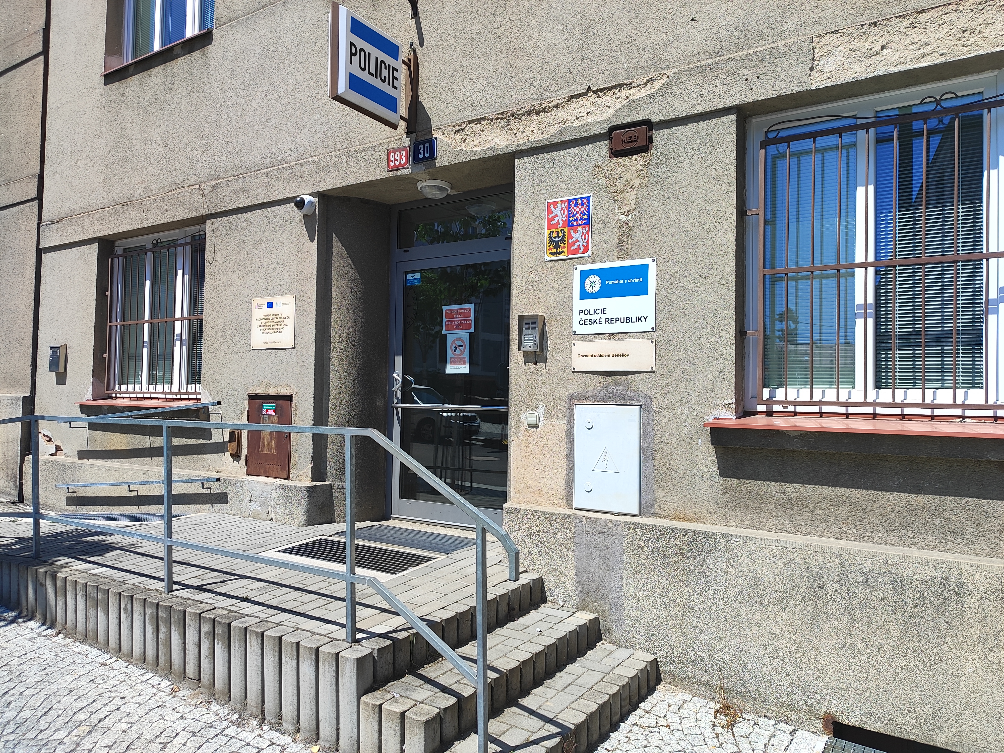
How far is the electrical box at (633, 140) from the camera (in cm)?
393.3
